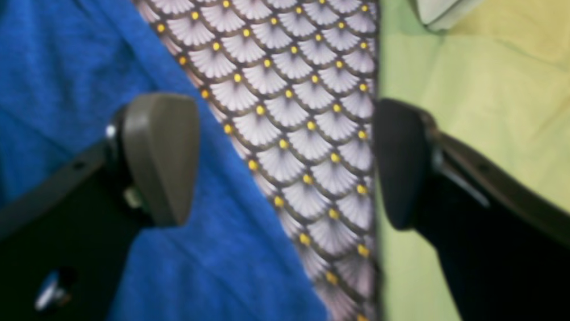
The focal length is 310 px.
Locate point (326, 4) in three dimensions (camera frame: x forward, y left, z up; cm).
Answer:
(26.4, -3.6, 13.6)

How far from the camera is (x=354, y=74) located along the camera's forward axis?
9.79 inches

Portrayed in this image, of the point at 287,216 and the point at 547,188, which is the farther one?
the point at 547,188

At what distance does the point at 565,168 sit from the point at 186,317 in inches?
13.54

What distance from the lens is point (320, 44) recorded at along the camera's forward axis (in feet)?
0.824

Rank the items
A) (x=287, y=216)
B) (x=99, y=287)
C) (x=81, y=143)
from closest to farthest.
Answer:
(x=99, y=287) < (x=81, y=143) < (x=287, y=216)

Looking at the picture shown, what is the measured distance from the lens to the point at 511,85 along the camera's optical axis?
0.296 metres

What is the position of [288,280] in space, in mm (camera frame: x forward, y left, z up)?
(191, -2, -71)

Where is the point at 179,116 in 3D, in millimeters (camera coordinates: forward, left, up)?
(86, 29, 12)

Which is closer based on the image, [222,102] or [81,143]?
[81,143]

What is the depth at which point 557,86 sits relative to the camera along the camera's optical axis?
0.324 meters

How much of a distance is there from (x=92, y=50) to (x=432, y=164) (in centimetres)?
20.3

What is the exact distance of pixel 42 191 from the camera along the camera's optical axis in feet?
0.208

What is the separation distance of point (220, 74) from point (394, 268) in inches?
6.87

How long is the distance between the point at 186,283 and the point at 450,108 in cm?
23.9

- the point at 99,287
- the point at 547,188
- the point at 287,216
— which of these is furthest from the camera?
the point at 547,188

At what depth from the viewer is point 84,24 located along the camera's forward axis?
0.622ft

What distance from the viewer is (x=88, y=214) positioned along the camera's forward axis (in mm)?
68

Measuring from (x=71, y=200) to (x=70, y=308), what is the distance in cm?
2.1

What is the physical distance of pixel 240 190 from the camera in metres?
0.196

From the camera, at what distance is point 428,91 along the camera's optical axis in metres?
0.258

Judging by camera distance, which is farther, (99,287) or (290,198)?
(290,198)

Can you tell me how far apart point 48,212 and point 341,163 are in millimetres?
187
